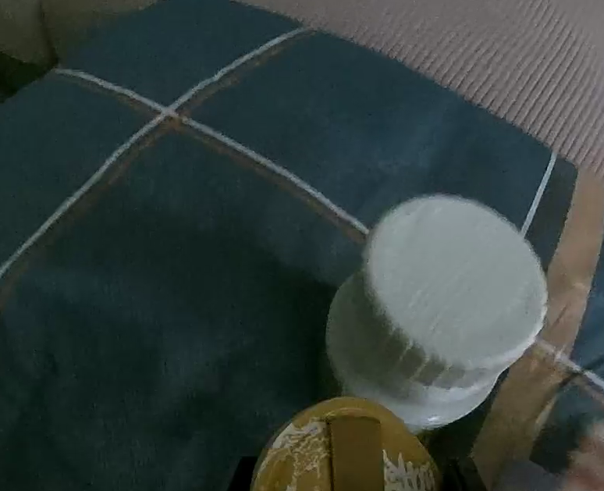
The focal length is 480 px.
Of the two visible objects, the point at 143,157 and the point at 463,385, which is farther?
the point at 143,157

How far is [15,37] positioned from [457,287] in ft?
2.45

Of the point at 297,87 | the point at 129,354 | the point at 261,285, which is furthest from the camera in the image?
the point at 297,87

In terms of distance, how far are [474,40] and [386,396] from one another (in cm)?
34.4

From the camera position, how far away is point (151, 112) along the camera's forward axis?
0.26m

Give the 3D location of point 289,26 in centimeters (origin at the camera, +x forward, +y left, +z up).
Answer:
(32.9, 1.3, 16.3)

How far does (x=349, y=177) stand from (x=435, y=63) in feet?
0.52

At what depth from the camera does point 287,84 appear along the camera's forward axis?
0.928 feet

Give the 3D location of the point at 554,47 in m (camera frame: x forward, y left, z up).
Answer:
(0.382, -0.227, 0.201)

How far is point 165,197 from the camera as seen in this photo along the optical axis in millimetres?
224

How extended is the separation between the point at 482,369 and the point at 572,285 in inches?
5.95

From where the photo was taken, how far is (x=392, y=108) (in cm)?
28.3

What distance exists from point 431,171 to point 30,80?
682 mm

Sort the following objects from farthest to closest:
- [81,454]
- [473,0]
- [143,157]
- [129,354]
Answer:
[473,0] > [143,157] > [129,354] > [81,454]

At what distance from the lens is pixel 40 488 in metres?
0.15

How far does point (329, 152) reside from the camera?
25.2cm

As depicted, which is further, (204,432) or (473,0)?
(473,0)

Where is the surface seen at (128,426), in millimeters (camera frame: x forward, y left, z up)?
(169, 69, -67)

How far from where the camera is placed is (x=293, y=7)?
1.211 ft

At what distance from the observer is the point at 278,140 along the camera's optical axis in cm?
25.1

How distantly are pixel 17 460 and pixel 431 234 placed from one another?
0.579 ft

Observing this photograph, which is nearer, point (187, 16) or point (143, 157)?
point (143, 157)

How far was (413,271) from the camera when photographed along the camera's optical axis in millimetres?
111
